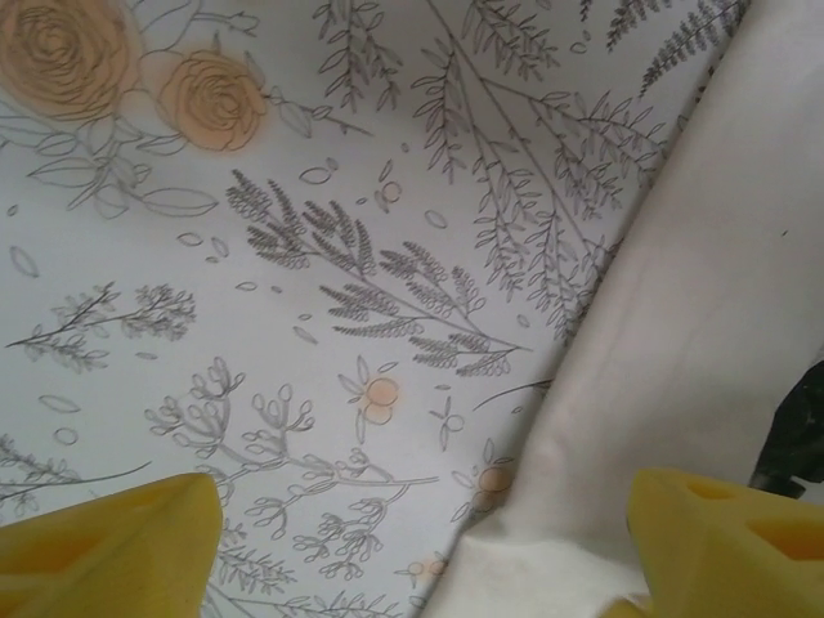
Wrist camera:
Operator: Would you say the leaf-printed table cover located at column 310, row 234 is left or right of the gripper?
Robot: left
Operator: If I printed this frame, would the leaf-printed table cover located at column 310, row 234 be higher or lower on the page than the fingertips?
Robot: higher
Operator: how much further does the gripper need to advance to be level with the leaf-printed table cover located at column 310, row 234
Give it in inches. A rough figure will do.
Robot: approximately 3in
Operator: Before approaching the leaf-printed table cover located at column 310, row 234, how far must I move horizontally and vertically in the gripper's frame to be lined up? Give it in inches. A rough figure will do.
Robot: left: 1in, then up: 1in
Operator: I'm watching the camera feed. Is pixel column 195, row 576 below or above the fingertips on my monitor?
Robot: below
